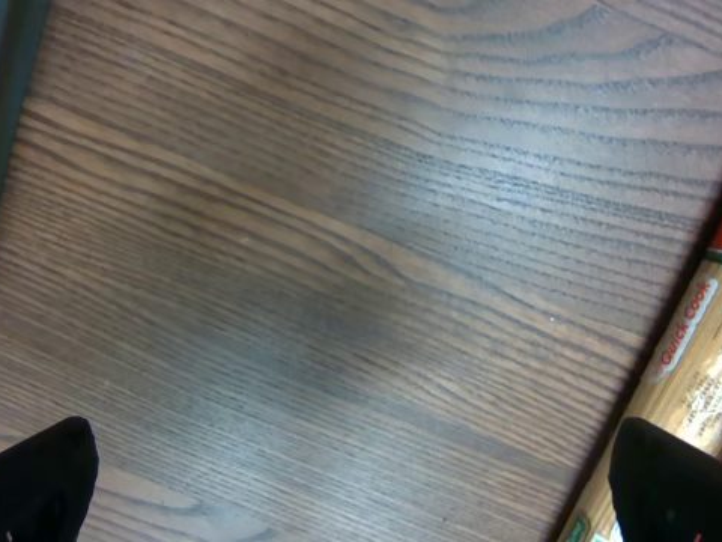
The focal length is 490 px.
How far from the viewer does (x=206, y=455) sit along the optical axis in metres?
0.24

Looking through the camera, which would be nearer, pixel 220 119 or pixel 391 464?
pixel 220 119

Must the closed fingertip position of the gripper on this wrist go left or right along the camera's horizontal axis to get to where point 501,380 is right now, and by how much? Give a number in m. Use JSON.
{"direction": "right", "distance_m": 0.070}

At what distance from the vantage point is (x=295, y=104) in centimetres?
21.0

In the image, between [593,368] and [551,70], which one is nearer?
[551,70]

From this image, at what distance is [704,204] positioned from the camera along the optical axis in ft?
0.71

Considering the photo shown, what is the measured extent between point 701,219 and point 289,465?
0.733ft

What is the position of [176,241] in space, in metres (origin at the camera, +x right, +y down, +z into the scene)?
(-0.085, -0.013, 0.222)

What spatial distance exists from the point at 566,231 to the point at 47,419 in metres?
0.27

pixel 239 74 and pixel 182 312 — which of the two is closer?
pixel 239 74

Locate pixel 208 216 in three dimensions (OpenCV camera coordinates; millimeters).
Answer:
(-69, -25, 220)

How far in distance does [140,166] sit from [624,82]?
0.21 metres

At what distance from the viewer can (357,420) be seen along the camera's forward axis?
0.783ft

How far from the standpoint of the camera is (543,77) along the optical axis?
0.21 m

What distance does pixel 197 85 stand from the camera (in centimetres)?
20.9

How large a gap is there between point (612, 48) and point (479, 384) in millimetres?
157

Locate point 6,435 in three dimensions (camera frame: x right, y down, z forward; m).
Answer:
(-0.183, 0.085, 0.244)

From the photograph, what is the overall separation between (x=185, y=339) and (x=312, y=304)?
0.209ft

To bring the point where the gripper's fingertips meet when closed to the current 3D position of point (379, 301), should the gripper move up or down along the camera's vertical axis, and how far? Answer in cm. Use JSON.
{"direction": "up", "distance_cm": 2.0}

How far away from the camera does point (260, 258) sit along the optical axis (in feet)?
0.73

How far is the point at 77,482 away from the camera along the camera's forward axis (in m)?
0.09

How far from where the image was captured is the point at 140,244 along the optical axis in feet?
0.73

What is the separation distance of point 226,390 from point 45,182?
0.13 metres

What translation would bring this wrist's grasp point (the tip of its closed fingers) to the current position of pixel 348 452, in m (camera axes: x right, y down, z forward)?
(-0.003, 0.056, 0.147)

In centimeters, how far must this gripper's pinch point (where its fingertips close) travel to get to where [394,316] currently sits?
13.5
